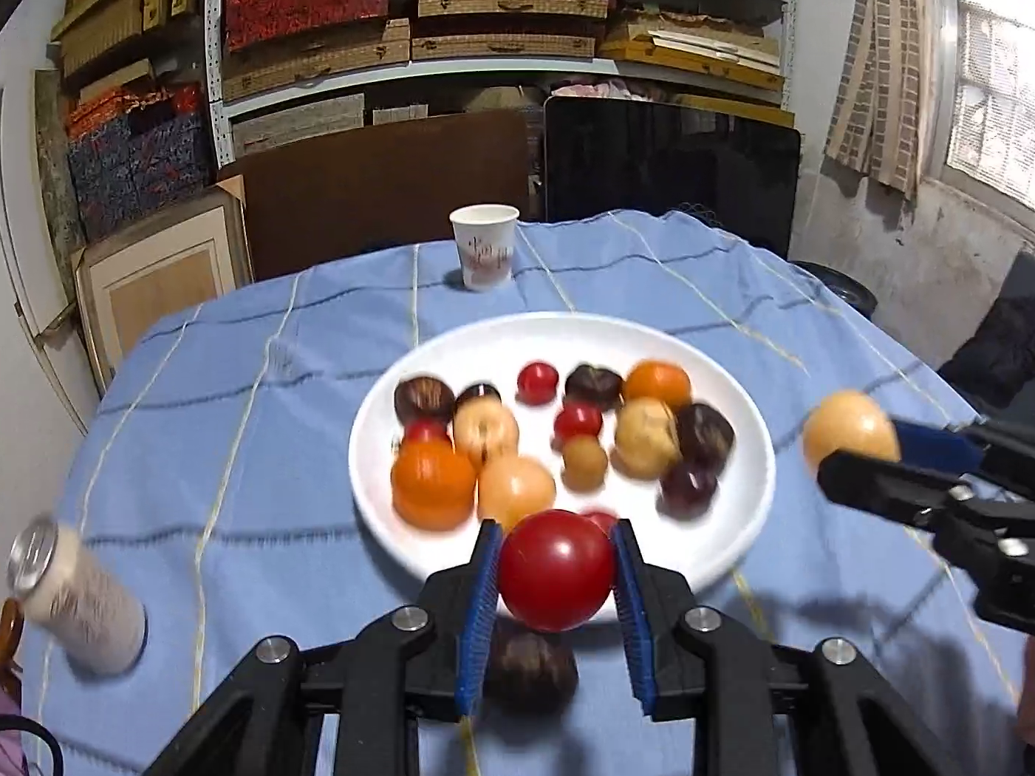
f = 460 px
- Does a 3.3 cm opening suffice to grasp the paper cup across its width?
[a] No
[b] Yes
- [a] No
